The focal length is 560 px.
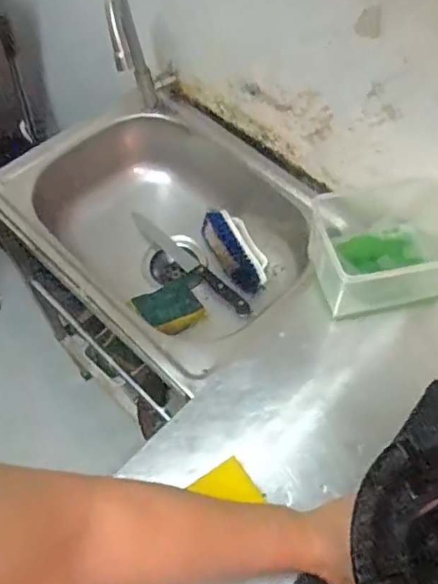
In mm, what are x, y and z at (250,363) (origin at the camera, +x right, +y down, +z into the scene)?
(38, 84, 679)

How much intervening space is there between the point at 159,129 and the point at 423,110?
0.476m

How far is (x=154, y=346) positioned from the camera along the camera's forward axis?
721mm

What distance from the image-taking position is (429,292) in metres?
0.678

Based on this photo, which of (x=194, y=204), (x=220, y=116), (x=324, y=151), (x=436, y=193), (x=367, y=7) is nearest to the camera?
(x=367, y=7)

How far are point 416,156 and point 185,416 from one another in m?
0.418

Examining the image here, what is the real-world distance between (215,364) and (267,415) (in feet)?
0.330

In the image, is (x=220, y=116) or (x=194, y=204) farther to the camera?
(x=194, y=204)

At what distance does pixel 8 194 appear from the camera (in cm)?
89.0

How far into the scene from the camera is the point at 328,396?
25.45 inches

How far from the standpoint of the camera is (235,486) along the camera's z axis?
55.9cm

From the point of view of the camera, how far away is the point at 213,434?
62.9cm

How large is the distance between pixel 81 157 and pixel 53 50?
0.450 metres

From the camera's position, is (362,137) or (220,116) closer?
(362,137)

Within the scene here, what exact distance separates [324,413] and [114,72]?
3.536ft

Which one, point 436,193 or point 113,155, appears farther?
point 113,155

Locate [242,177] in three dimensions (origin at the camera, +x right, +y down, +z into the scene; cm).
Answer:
(4.1, -19.5, 95.0)

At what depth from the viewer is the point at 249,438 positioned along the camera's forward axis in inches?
24.63

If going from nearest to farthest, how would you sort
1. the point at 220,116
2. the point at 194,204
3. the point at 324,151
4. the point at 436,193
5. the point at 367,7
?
the point at 367,7
the point at 436,193
the point at 324,151
the point at 220,116
the point at 194,204

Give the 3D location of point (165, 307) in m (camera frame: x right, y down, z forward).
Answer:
(-0.083, 0.023, 0.877)

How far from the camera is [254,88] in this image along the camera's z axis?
31.83 inches

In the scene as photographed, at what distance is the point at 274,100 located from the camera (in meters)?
0.799

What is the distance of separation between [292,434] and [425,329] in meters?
0.231
